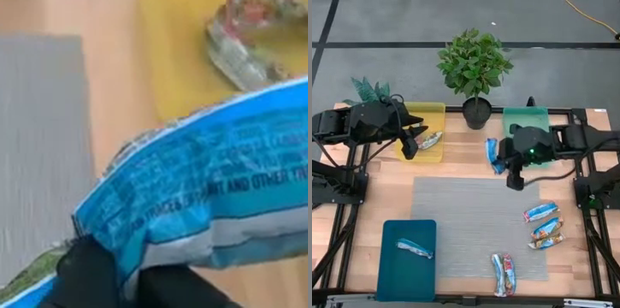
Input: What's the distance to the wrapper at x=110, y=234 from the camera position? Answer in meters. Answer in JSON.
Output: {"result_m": 0.095}
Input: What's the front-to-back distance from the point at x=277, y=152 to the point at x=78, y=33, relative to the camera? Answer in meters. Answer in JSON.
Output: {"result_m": 0.380}
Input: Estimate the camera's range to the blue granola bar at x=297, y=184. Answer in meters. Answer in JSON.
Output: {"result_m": 0.093}
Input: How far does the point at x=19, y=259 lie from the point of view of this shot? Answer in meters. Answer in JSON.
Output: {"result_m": 0.364}
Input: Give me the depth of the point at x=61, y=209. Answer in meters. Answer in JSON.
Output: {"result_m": 0.391}
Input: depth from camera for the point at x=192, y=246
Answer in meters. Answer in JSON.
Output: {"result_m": 0.090}
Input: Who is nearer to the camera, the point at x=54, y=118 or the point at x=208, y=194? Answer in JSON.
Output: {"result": "point at x=208, y=194"}
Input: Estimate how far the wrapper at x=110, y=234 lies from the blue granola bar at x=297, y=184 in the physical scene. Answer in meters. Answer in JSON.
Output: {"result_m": 0.035}
